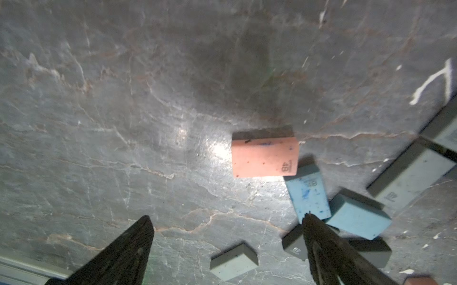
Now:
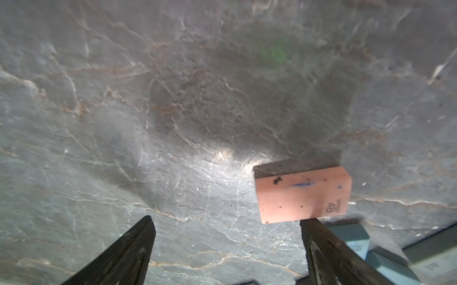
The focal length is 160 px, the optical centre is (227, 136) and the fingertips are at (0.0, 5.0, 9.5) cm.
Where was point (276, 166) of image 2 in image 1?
[230, 114]
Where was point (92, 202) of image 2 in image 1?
[100, 167]
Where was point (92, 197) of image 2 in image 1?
[100, 162]
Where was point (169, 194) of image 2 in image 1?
[155, 152]
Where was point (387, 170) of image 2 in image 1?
[319, 106]
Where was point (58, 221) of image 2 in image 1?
[76, 191]
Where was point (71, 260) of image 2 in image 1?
[87, 233]
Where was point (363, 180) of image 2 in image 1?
[302, 117]
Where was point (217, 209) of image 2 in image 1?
[195, 162]
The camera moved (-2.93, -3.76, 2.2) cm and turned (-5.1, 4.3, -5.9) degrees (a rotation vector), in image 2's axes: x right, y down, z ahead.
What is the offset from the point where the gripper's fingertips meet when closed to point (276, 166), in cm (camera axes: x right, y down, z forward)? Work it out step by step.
Same point in image 1: (230, 114)
Lens distortion: small
Without the rotation = (230, 114) rotated by (5.1, -4.3, 5.9) degrees = (221, 99)
Shift in y = 99 - 166 = -67 px
Pixels from centre = 99 - 136 = -37 px
Depth = (focal length × move down - pixels from centre × move ahead) / shift = (160 × (-3.76) - (-37) × 2.2) / (-67) = (-601.6 - (-81.4)) / (-67) = -520.2 / (-67) = 7.8 cm
Right of the camera = (x - centre x) × depth / focal length = (276 - 227) × 7.8 / 160 = 2.4 cm
Down from the camera = (y - centre y) × depth / focal length = (166 - 136) × 7.8 / 160 = 1.5 cm
Offset = (right, down, depth) - fingertips = (2.4, 1.5, 7.8) - (0.0, 5.0, 9.5) = (2.4, -3.5, -1.7) cm
Would the fingertips close on that exact spot? no
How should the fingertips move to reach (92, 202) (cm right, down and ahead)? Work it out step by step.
Same point in image 1: (100, 167)
Lens distortion: small
Without the rotation = (100, 167) rotated by (5.1, -4.3, 5.9) degrees = (79, 139)
Shift in y = 139 - 202 = -63 px
Pixels from centre = 139 - 136 = 3 px
Depth = (focal length × move down - pixels from centre × move ahead) / shift = (160 × (-3.76) - 3 × 2.2) / (-63) = (-601.6 - 6.6) / (-63) = -608.2 / (-63) = 9.7 cm
Right of the camera ≈ -8.2 cm
Down from the camera ≈ 3.8 cm
Offset = (right, down, depth) - fingertips = (-8.2, 3.8, 9.7) - (0.0, 5.0, 9.5) = (-8.2, -1.2, 0.2) cm
Would the fingertips close on that exact spot? no
